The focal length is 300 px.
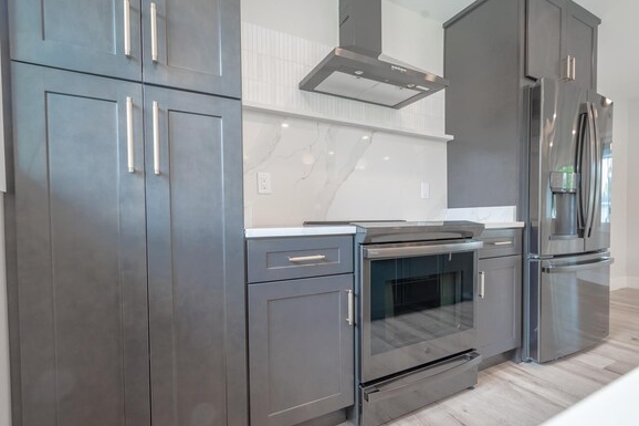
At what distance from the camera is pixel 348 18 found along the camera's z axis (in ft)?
6.39

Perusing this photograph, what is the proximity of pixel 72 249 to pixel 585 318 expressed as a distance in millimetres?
3022

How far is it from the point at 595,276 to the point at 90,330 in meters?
3.02

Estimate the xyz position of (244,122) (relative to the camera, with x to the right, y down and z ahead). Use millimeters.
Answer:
(-445, -542, 1822)

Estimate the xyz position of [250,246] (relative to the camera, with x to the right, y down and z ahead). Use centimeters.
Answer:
(-28, 14, 121)

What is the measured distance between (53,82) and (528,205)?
2.51m

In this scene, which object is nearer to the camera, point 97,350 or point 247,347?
point 97,350

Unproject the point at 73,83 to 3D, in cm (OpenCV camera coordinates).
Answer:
(-79, -41, 99)

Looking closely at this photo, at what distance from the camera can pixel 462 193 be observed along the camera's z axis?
2398 millimetres

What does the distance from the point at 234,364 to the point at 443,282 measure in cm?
114

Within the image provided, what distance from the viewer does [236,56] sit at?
1.22m

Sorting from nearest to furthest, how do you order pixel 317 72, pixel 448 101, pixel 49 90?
pixel 49 90 < pixel 317 72 < pixel 448 101

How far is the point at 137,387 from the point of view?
3.42ft

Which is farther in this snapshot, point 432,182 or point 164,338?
point 432,182

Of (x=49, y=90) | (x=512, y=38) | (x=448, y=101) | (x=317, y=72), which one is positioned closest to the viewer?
(x=49, y=90)

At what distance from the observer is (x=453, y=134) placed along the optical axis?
8.05 feet

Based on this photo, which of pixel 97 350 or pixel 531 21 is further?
pixel 531 21

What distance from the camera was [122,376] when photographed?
1.03m

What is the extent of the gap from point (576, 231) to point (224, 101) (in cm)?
241

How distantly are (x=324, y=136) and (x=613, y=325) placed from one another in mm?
3183

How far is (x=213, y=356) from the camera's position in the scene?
3.72 feet

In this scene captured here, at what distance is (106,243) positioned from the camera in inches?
40.1

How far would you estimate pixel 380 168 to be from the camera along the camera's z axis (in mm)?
2247
